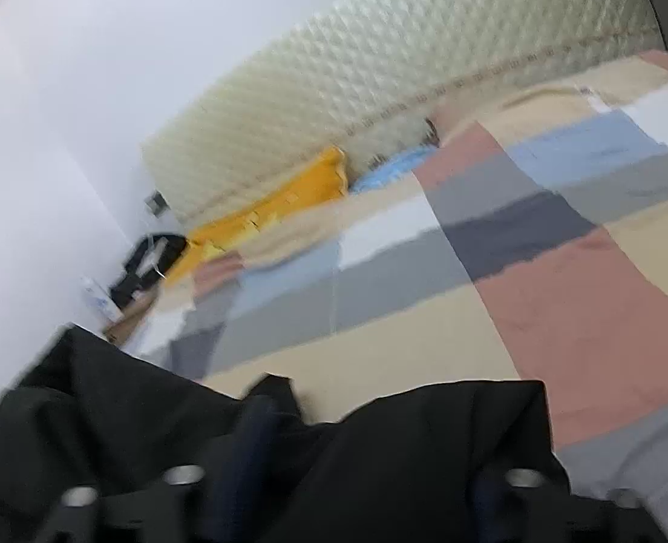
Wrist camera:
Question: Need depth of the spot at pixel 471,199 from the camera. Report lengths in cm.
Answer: Around 58.3cm.

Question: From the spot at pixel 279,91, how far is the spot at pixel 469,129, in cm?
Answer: 59.0cm

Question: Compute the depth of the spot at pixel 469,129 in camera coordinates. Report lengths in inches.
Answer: The depth is 27.5in.

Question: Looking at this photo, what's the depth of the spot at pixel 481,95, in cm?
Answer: Estimated at 81.9cm.

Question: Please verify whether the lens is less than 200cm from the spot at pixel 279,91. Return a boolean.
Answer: true

